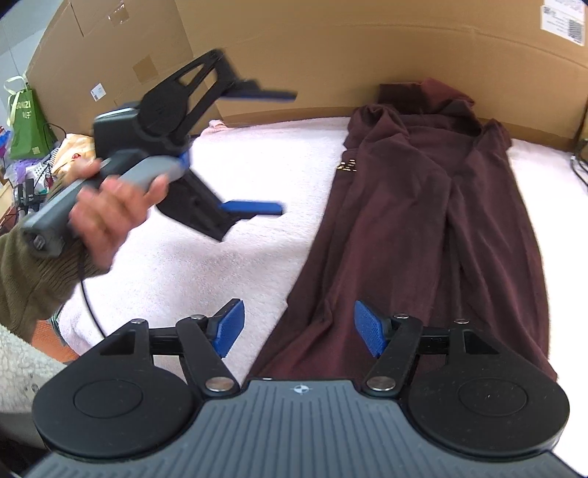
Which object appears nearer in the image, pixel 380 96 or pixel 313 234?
pixel 313 234

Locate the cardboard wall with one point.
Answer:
(368, 55)

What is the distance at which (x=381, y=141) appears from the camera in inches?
13.66

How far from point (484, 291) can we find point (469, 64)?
1.192ft

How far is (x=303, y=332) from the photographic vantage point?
21.8cm

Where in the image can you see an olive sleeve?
(26, 279)

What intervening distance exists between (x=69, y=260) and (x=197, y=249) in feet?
0.618

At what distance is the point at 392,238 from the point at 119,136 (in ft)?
0.915

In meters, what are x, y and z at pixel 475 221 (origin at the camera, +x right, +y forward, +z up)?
(0.179, 0.242, 0.021)

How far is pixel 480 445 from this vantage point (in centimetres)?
3.3

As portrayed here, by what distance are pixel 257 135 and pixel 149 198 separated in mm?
363

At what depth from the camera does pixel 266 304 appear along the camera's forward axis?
0.882ft

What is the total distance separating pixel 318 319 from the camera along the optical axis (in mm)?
222

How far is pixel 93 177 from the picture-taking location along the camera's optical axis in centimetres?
17.5

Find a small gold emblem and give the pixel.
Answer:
(347,166)

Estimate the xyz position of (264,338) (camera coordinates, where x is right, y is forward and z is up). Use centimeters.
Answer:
(-3.5, 24.5, -9.0)

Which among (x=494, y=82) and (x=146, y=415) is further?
(x=494, y=82)

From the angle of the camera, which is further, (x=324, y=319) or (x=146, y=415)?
(x=324, y=319)

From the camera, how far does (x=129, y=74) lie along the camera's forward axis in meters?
0.471

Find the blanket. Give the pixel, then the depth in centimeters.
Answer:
[221, 257], 32.5 centimeters

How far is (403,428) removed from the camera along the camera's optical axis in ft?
0.140
